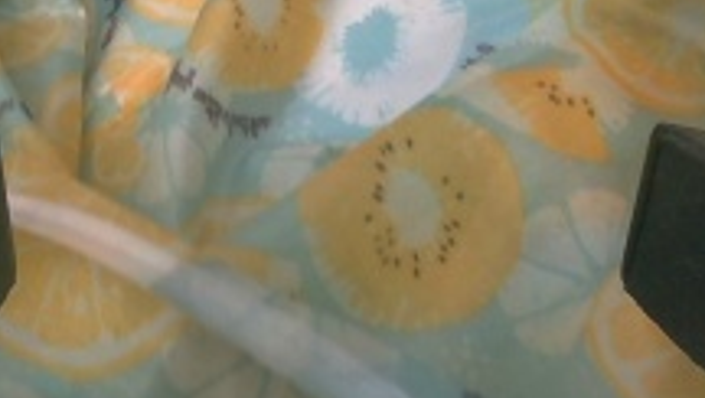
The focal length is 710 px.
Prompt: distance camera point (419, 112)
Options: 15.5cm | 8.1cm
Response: 15.5cm

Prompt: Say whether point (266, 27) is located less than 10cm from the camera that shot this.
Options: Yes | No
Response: No

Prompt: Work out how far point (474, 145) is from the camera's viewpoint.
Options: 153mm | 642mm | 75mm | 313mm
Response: 153mm

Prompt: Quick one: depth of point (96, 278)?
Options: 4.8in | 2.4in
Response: 4.8in

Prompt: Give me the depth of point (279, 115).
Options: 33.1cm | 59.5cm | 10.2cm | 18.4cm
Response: 18.4cm

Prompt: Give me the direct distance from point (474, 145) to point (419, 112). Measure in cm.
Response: 1.4cm

